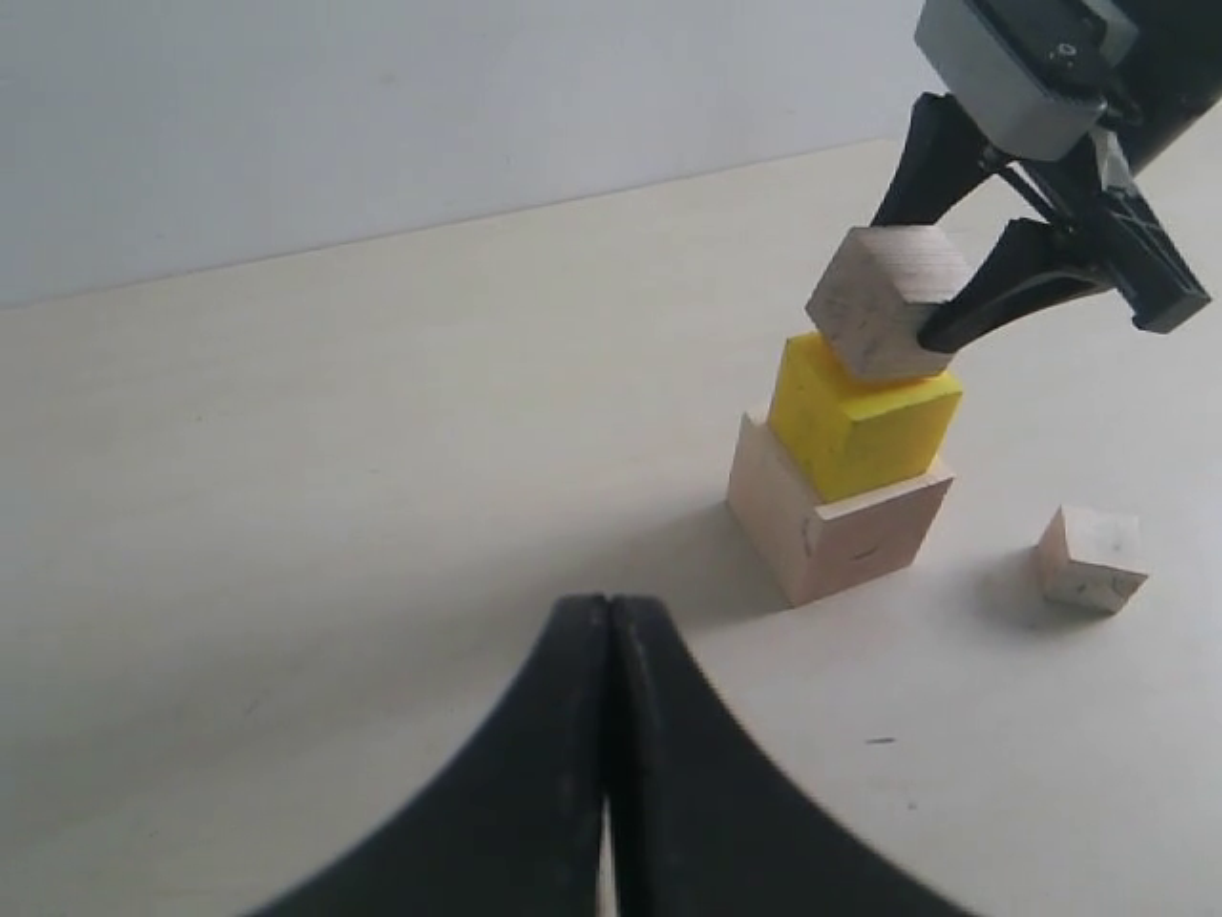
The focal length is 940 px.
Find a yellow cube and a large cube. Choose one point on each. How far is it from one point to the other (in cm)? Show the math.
Yellow cube: pixel (860, 438), depth ≈ 42.9 cm
Large cube: pixel (825, 549), depth ≈ 47.5 cm
Difference in the image plane ≈ 5.7 cm
Depth difference = 47.5 - 42.9 = 4.6 cm
Total distance = √(difference in the image plane² + depth difference²) = √(5.7² + 4.6²) = 7.3 cm
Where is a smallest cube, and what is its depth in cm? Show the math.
Pixel: (1089, 553)
Edges: (1084, 606), (1101, 512)
Size in the image = √((1101 - 1084)² + (606 - 512)²) = 96 px
Real size ≈ 5.2 cm
Distance from the camera = focal length · real size / size in the image = 940 · 5.2 / 96 = 50.9 cm
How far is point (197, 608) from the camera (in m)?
0.497
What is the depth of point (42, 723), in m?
0.452
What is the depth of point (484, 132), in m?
0.696
